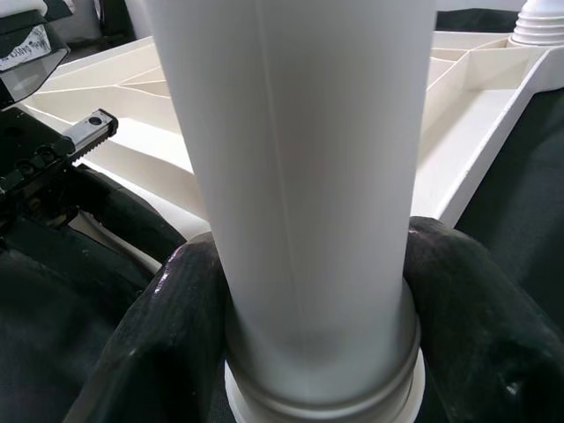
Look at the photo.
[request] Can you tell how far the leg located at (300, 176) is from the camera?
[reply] 5.3 cm
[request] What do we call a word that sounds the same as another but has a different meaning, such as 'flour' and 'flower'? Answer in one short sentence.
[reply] Such a word is called a homophone.
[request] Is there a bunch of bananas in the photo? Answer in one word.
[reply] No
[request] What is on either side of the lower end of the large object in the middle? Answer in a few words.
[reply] Black gripper fingers
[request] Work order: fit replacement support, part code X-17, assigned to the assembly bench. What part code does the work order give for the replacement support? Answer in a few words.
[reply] Part code X-17
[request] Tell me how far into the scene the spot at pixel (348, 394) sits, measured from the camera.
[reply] 6.7 cm
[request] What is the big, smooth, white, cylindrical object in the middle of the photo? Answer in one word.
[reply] Tube
